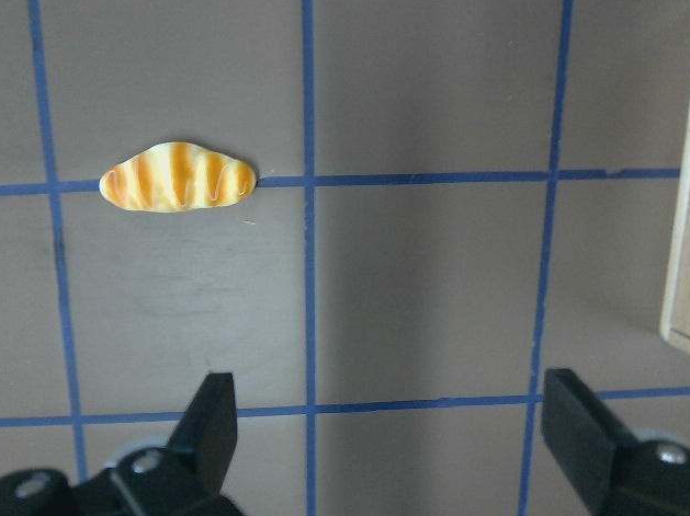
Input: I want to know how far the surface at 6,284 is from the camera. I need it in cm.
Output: 50.0
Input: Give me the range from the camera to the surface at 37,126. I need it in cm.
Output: 47.2
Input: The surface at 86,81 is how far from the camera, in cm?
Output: 46.6
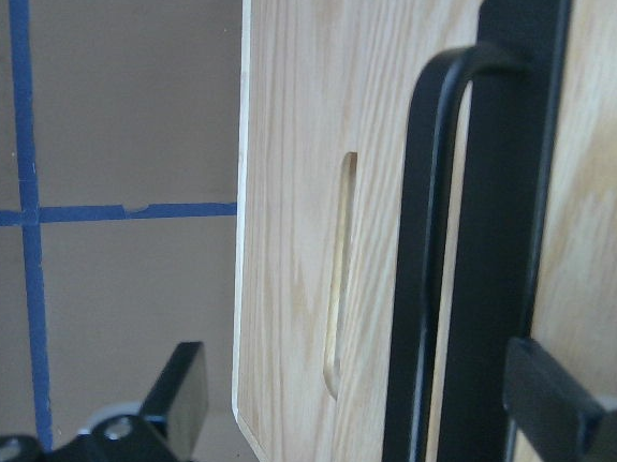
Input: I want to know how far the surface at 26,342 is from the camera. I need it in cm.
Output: 32.9
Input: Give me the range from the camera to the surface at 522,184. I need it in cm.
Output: 13.8
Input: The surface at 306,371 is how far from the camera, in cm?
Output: 28.1
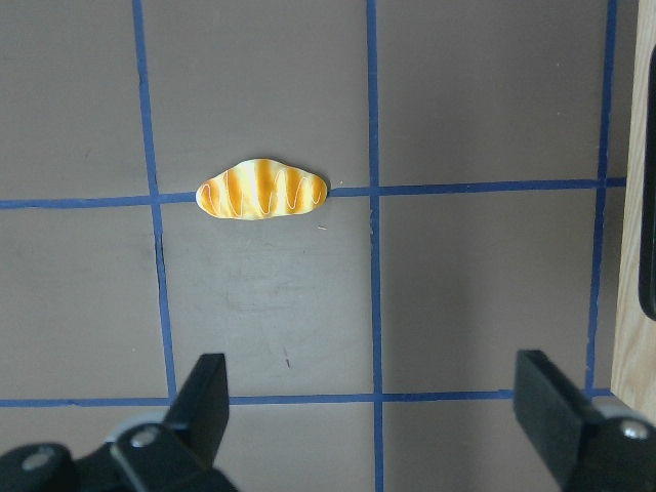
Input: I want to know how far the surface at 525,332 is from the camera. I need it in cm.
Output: 53.8
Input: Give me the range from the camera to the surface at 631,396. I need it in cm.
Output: 36.4
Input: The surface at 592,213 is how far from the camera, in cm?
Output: 51.3
